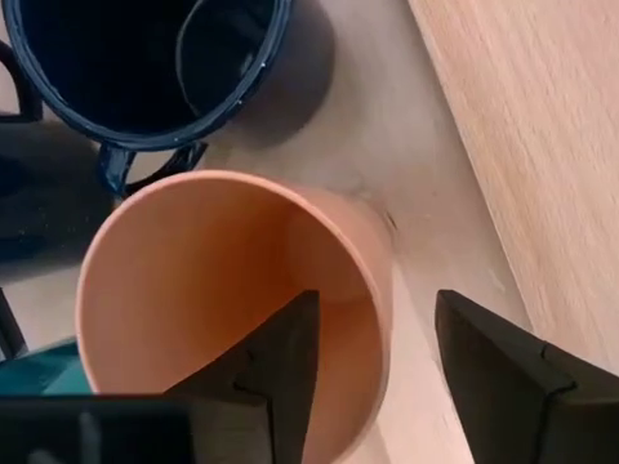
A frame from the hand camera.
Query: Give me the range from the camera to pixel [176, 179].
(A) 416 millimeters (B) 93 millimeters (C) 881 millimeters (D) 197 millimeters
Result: (B) 93 millimeters
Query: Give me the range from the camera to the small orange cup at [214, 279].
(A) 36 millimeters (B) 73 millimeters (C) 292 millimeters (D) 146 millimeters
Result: (D) 146 millimeters
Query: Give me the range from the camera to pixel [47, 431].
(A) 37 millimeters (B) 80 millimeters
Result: (A) 37 millimeters
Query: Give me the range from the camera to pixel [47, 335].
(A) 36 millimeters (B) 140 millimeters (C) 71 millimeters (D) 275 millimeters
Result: (D) 275 millimeters
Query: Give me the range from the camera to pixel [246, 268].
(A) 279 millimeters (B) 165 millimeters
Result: (B) 165 millimeters
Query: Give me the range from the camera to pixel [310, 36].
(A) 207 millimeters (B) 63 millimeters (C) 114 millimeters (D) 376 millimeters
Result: (A) 207 millimeters
